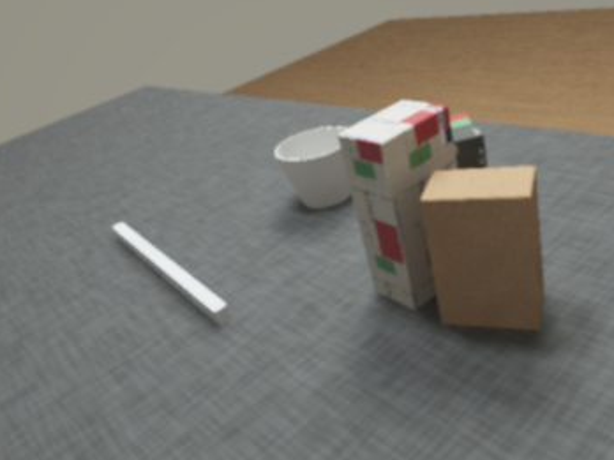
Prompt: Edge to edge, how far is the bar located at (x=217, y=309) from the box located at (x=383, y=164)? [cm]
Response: 11.2

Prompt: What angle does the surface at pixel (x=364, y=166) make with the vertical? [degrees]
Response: 0

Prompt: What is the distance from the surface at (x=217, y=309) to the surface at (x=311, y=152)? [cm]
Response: 23.4

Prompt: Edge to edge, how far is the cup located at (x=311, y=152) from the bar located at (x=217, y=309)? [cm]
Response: 13.8

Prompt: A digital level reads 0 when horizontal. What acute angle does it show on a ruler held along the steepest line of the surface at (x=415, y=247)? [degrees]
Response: 90

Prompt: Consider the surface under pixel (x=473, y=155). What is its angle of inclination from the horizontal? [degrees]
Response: 90

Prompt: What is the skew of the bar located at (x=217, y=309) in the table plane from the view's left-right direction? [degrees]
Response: 54

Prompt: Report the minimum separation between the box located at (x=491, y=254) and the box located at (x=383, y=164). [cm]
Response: 0.6

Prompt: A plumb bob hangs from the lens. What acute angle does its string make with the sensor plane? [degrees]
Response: 28

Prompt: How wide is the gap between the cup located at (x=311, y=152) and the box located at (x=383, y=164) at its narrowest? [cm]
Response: 12.7

